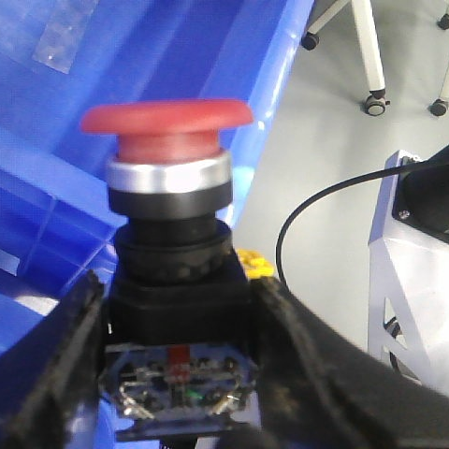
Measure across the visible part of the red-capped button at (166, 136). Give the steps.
Physical span ≈ 1.3 cm
Edges: (165, 101), (168, 163)
Span in the image = √((168 - 165)² + (163 - 101)²) = 62 px
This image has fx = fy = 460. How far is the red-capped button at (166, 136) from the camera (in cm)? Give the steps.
Depth = focal length · physical span / span in the image = 460 · 1.3 / 62 = 9.6 cm
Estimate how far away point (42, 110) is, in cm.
35.1
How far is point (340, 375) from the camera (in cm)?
6.9
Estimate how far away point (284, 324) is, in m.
0.09
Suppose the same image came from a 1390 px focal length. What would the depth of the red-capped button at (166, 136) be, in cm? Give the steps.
Depth = focal length · physical span / span in the image = 1390 · 1.3 / 62 = 29.1 cm
